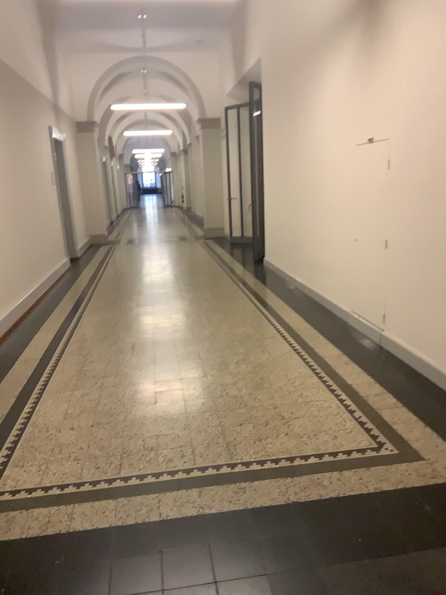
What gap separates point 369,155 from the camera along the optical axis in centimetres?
434

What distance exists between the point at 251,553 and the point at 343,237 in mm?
3539

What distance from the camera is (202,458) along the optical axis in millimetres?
2703

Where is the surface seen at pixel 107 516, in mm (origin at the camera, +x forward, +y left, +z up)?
(2254, 526, -1027)

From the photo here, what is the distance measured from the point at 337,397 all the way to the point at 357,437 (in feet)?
1.75

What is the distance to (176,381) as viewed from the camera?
374cm

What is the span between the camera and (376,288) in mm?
4363

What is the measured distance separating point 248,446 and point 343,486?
23.6 inches

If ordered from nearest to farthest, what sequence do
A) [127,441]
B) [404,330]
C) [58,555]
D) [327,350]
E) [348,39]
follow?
[58,555]
[127,441]
[404,330]
[327,350]
[348,39]

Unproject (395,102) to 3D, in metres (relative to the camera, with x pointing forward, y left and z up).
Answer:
(3.83, -1.34, 1.46)

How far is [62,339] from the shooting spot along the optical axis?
4801 millimetres

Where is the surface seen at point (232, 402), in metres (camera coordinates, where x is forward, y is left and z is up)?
(3.37, -0.07, -0.76)

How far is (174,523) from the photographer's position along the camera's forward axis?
218 cm

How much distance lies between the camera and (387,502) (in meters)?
2.27

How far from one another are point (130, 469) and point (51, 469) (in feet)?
1.42

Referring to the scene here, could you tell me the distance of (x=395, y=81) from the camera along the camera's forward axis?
12.5 ft

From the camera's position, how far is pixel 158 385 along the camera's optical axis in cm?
367

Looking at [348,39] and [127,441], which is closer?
[127,441]

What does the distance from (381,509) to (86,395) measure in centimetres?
218

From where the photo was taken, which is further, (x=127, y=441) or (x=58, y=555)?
(x=127, y=441)

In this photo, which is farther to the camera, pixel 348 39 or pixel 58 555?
pixel 348 39

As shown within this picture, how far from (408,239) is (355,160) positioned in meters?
1.19

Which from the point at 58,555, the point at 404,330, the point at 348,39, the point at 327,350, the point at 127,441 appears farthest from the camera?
the point at 348,39
